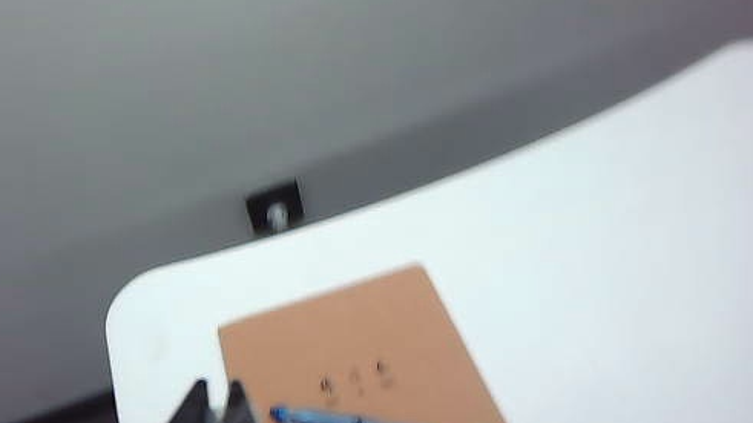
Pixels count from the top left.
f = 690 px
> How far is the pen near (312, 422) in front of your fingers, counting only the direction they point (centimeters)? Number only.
26.6
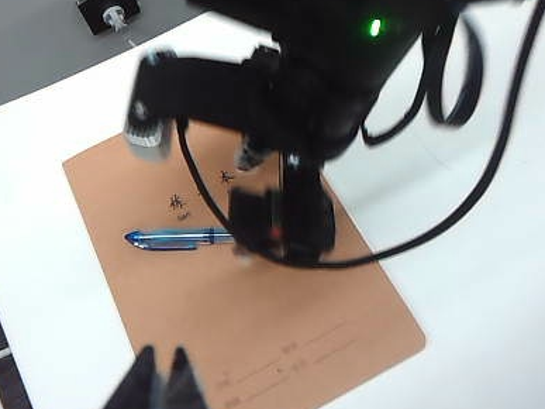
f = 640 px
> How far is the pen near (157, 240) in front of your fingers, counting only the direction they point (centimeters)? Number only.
30.4
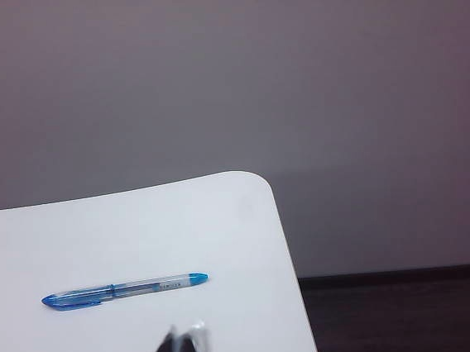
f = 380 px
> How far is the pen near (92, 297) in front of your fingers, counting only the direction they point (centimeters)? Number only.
18.8
